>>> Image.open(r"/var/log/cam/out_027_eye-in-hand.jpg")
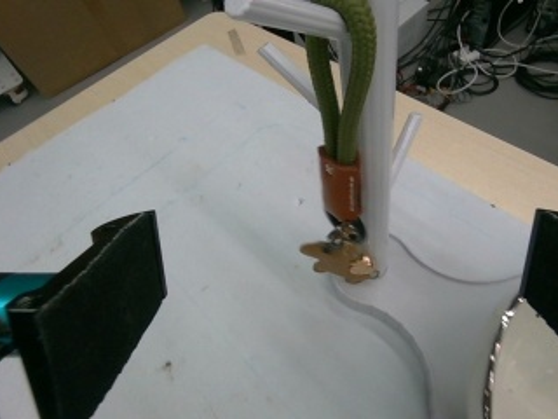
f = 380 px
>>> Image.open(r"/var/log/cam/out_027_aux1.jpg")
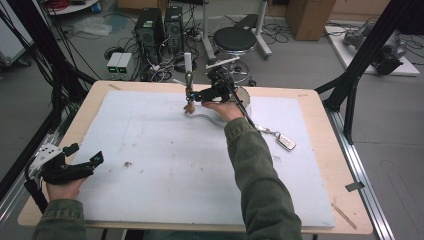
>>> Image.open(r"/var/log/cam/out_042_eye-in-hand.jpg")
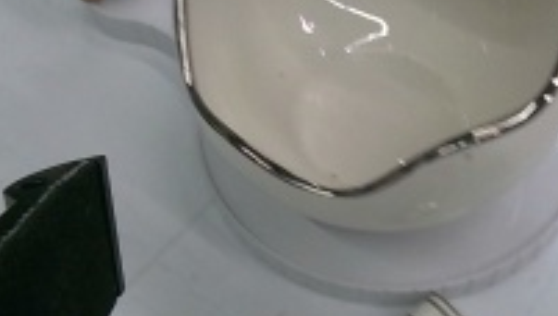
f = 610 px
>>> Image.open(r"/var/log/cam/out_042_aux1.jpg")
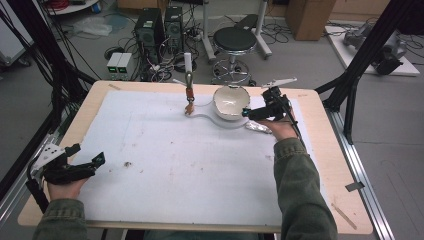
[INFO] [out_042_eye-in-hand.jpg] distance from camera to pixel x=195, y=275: 0.240 meters
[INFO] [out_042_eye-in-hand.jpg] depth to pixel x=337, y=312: 0.225 meters
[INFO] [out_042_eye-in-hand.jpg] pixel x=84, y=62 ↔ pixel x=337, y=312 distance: 0.175 meters
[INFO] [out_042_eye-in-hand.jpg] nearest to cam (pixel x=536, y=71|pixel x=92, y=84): pixel x=536, y=71
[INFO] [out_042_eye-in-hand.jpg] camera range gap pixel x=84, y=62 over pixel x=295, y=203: 0.117 meters
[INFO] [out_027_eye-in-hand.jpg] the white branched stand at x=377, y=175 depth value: 0.163 meters
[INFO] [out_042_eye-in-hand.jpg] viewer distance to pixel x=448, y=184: 0.163 meters
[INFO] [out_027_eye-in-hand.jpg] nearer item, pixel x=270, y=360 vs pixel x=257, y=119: pixel x=270, y=360
